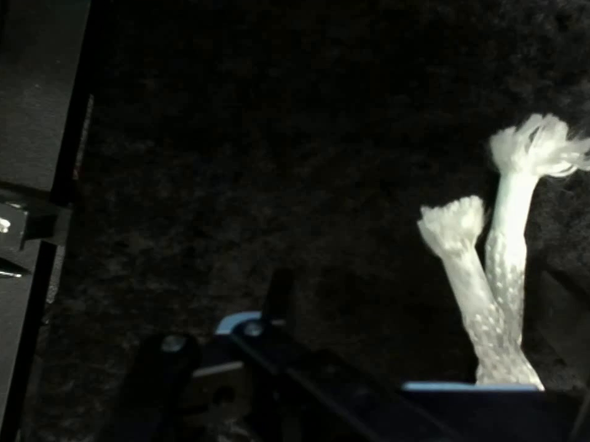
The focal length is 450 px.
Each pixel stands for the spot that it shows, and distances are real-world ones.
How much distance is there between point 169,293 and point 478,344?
4.82 inches

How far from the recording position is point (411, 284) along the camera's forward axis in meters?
0.171

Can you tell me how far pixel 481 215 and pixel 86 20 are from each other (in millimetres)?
218

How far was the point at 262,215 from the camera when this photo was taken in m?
0.180

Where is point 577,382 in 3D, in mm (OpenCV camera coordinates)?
(106, 61, 162)

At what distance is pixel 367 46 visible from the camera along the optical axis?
16.6cm

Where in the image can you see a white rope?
(506,277)

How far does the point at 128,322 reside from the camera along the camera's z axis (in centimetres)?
19.6

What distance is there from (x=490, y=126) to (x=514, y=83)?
17mm

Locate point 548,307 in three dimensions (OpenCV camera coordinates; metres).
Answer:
(0.085, 0.029, 0.145)

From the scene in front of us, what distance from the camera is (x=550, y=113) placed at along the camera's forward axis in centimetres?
15.5

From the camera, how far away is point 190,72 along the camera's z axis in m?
0.180

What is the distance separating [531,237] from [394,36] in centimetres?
9.0

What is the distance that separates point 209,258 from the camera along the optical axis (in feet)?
0.610

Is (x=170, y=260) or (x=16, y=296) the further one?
(x=16, y=296)

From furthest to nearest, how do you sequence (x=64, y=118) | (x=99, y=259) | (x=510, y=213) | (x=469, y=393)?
1. (x=64, y=118)
2. (x=99, y=259)
3. (x=510, y=213)
4. (x=469, y=393)

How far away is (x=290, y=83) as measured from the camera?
0.173 m

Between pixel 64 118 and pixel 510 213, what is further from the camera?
pixel 64 118
